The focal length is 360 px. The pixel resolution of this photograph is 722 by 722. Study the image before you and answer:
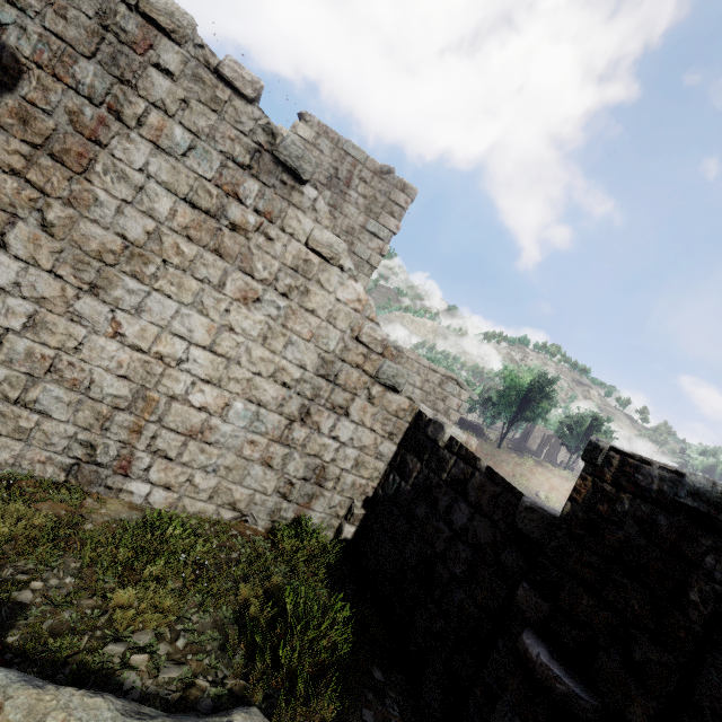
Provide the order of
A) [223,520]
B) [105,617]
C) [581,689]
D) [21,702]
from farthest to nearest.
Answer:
[223,520], [105,617], [581,689], [21,702]

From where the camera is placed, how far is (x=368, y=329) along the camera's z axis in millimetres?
6961

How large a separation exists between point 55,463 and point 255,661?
4.19 metres

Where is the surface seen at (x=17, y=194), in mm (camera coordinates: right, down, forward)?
(-4620, -2238, 4855)

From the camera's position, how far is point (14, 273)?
195 inches

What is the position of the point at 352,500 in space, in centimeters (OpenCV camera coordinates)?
(-17, 287, 744)

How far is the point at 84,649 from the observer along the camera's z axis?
3.41m

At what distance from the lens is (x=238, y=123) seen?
5.71m

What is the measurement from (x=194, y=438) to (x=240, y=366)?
1.43 meters

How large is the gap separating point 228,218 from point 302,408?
11.4 feet

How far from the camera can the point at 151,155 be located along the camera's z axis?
17.5ft

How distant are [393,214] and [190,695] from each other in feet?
38.4

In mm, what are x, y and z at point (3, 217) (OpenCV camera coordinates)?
(-4779, -1925, 4832)

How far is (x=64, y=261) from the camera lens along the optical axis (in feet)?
16.8

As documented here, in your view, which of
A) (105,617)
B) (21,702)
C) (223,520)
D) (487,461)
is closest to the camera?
(21,702)

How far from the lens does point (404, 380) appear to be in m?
7.38

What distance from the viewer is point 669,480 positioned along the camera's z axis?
3277 mm

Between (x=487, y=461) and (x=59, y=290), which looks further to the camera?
(x=487, y=461)

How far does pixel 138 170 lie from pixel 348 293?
3.70 metres

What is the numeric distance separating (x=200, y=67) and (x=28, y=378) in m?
5.24

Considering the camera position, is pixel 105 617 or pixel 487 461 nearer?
pixel 105 617

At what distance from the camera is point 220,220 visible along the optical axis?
19.0ft

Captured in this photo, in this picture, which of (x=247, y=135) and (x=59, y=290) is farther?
(x=247, y=135)
